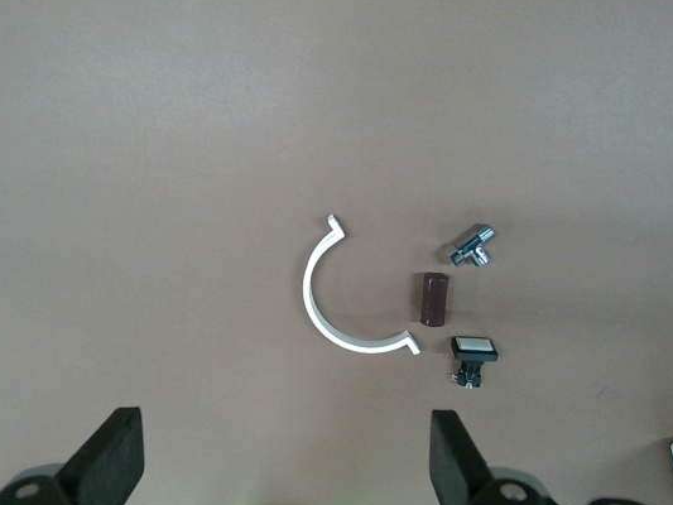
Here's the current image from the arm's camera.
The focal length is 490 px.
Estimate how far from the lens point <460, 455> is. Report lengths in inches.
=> The depth is 4.8 in.
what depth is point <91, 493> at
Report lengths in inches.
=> Approximately 4.6 in.
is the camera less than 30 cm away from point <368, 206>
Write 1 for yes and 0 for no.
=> 0
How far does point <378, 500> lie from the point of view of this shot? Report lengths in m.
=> It's 0.681 m away.
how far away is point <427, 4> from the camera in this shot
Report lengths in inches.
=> About 21.1 in from the camera.
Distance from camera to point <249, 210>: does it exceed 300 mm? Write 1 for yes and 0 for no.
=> 1
